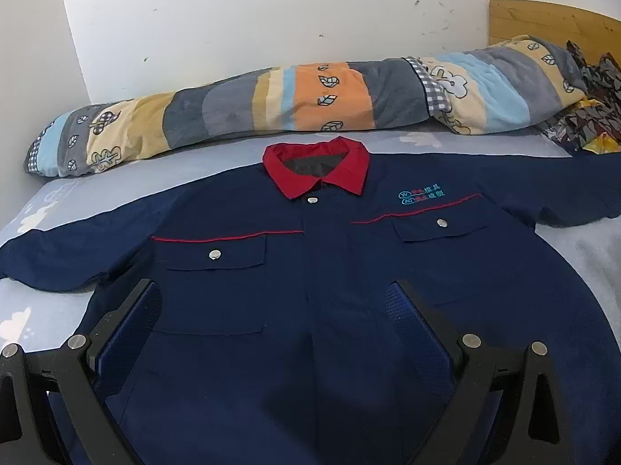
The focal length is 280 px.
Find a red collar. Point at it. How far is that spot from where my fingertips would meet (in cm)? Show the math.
Where the fingertips would meet: at (275, 275), depth ~ 13.1 cm
Red collar: at (350, 174), depth ~ 39.5 cm
Ahead = object depth - fingertip depth = 39.5 - 13.1 = 26.4 cm
Right of the fingertips ~ 11.0 cm
Down from the fingertips ~ -7.6 cm
Total distance = sqrt(ahead**2 + right**2 + down**2) = sqrt(26.4**2 + 11.0**2 + (-7.6)**2) = 29.6 cm
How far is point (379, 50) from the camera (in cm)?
92.3
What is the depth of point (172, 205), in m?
0.408
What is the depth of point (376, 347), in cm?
18.7
